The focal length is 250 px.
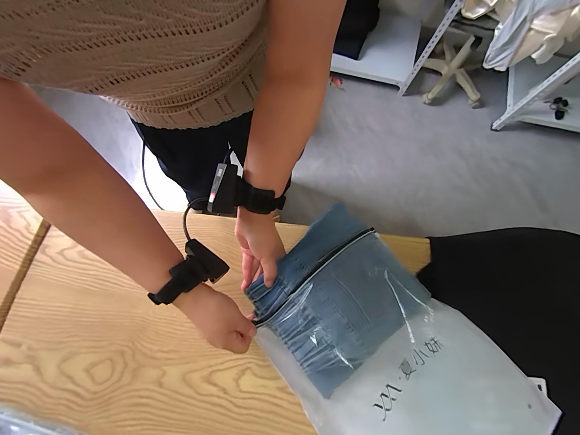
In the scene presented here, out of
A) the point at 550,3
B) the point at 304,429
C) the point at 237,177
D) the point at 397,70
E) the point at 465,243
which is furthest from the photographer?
the point at 397,70

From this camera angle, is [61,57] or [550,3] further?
[550,3]

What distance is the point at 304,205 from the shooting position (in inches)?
50.34

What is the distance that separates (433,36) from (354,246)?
1.129 meters

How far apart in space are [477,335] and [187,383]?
1.517ft

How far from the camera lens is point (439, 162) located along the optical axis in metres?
1.288

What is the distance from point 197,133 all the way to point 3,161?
255 millimetres

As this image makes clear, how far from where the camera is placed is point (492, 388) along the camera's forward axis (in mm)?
352

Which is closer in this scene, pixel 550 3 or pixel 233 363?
pixel 233 363

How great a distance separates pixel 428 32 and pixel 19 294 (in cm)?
180.6

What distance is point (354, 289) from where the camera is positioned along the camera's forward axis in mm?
362

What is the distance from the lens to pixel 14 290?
0.438 meters

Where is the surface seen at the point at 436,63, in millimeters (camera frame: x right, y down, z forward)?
(807, -851, 1354)

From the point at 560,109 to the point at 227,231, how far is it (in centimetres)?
168.3

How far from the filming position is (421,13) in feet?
4.097

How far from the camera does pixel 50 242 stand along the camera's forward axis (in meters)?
0.464

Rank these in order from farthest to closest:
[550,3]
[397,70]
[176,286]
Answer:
[397,70] > [550,3] > [176,286]

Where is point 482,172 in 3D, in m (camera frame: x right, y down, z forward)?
(0.986, -0.230, 1.256)

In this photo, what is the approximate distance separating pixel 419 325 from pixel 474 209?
1144 mm

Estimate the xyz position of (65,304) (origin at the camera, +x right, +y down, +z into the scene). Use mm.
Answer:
(-398, 155, 438)

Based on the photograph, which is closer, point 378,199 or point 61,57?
point 61,57

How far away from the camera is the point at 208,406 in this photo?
394mm

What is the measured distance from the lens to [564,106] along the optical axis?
1175 millimetres
